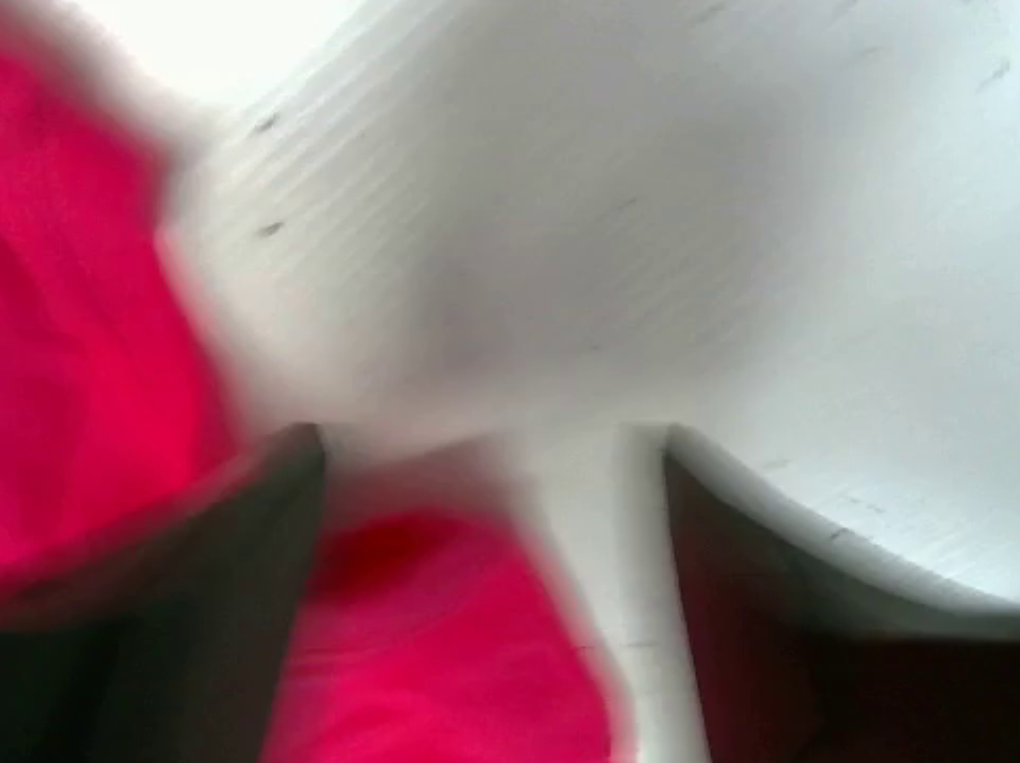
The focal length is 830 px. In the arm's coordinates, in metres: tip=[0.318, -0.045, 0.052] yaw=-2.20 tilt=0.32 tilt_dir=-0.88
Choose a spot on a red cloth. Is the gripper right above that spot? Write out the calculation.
Red cloth: pixel (32, 399)
Spot straight below the gripper: (483, 321)
Error right in the image ≈ -0.100 m
Error up in the image ≈ -0.014 m
Image right, in the arm's axes = (cos(yaw), sin(yaw)) = (cos(-2.20), sin(-2.20)) = (-0.589, -0.808)
Image up, in the arm's axes = (-sin(yaw), cos(yaw)) = (0.808, -0.589)
Move = error right × image right + error up × image up = -0.100 × (-0.589, -0.808) + (-0.014) × (0.808, -0.589) = (0.048, 0.089) m
Goal = tip + move = (0.318, -0.045) + (0.048, 0.089) = (0.366, 0.044) m
Distance to move = √(0.048² + 0.089²) = 0.101 m
Lined up (within 0.02 m)? 0.101 ≥ 0.02, so no
